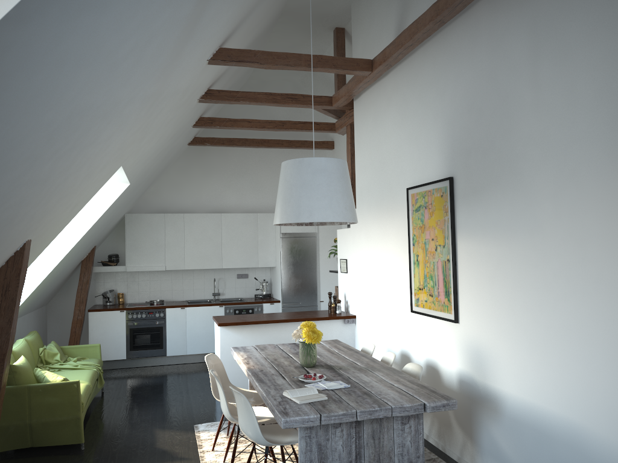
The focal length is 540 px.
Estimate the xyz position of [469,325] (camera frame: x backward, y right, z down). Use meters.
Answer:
(-4.14, 1.24, 0.73)

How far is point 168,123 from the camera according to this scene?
18.6 feet

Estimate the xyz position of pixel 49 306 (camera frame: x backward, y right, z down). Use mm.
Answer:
(-8483, -4108, 1191)

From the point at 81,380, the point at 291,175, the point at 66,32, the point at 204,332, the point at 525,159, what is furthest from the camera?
the point at 204,332

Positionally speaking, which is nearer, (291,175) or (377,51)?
(291,175)

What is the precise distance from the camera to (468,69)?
4.11 meters

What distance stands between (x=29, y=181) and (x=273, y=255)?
19.9ft

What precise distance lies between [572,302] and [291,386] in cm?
192

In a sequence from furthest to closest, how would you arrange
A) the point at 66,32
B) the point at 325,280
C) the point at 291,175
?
the point at 325,280
the point at 291,175
the point at 66,32

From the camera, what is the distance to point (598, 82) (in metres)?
2.89

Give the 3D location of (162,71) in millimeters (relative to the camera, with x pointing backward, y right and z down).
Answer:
(-3801, -1039, -1138)

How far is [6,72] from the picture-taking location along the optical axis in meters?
1.90

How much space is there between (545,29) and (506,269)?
156cm

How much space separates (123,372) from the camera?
25.7 feet

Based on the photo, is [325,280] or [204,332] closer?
[204,332]

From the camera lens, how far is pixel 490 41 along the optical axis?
3839 mm

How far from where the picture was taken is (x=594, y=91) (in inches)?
115

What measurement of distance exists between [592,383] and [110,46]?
309cm

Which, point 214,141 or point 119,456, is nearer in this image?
point 119,456

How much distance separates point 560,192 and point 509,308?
0.92 m

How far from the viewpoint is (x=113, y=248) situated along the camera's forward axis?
8764mm

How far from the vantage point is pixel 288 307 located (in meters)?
8.71

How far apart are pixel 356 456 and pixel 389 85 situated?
3680mm
